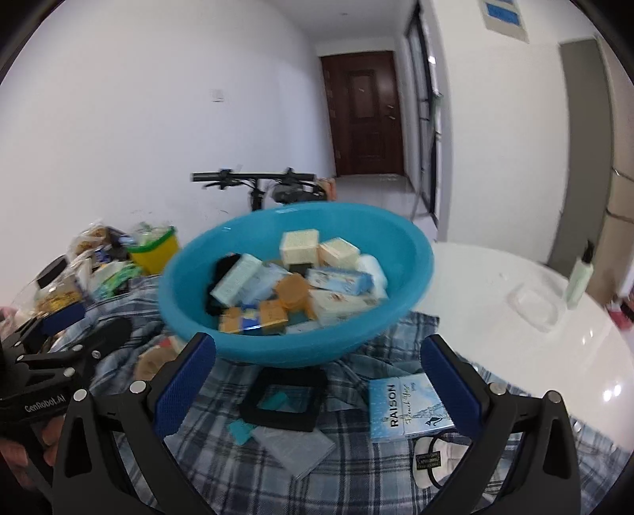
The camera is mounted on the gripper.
From the viewpoint, the surface at (340,193) is farther than the surface at (155,159) by approximately 98.1 inches.
From the viewpoint, the surface at (319,246) is farther than the surface at (194,315) by approximately 4.6 inches.
From the viewpoint, the surface at (518,296) is farther than the surface at (338,390) by approximately 2.7 inches.
The distance from the surface at (319,246) to the surface at (518,296) is 13.4 inches.
The distance between the lens and the surface at (478,145) is 41.8 inches.
